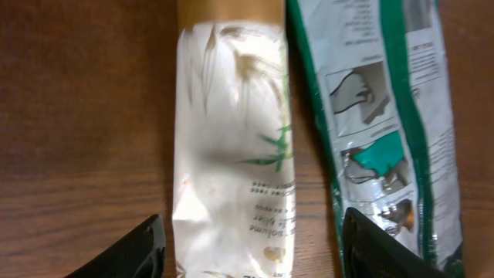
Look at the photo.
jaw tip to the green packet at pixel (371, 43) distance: 0.144 m.
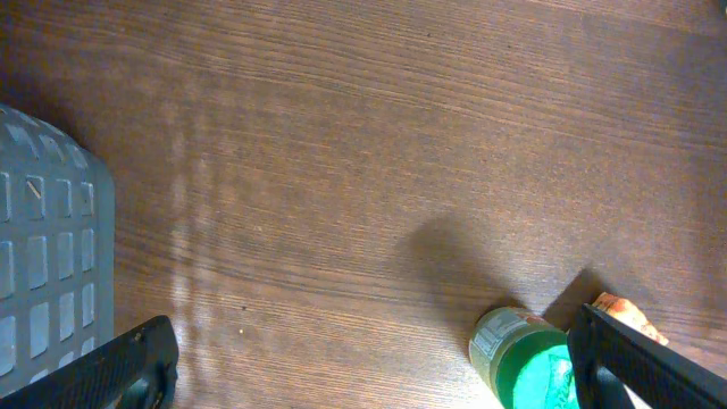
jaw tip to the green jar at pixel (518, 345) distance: 0.184 m.
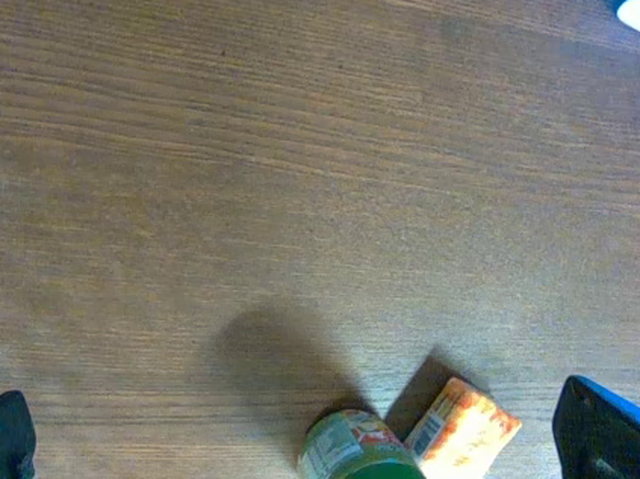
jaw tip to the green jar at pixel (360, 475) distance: 0.193 m.
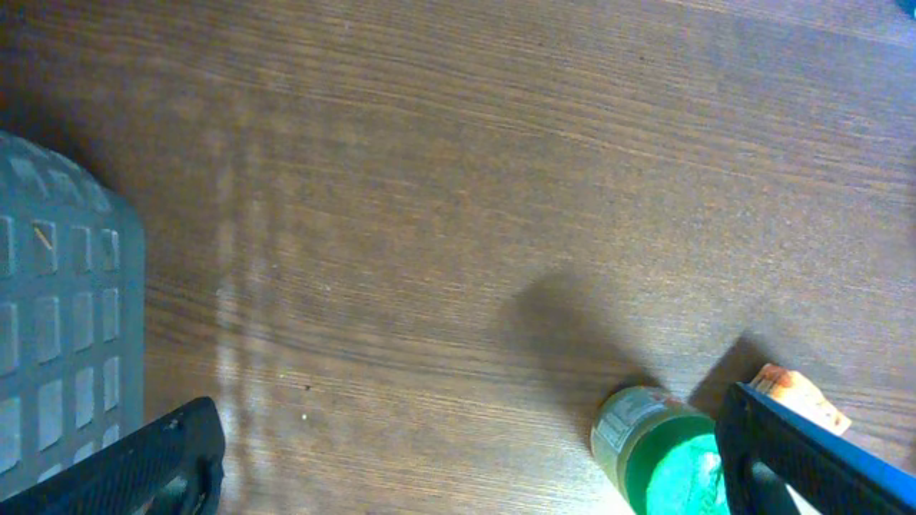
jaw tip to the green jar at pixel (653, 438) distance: 0.182 m.
